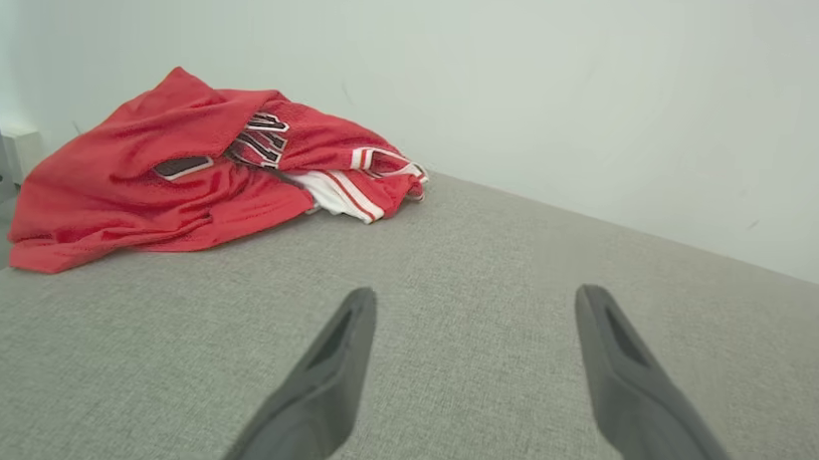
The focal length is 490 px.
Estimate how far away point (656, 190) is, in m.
0.640
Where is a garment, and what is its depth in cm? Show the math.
Pixel: (208, 163)
Edge pixels: (22, 185), (367, 130)
Apparent size = sqrt((367 - 22)**2 + (185 - 130)**2) = 349 px
Actual size ~ 24.3 cm
Depth = focal length * actual size / apparent size = 490 * 24.3 / 349 = 34.1 cm
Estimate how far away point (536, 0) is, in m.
0.573
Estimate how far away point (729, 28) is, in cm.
54.6
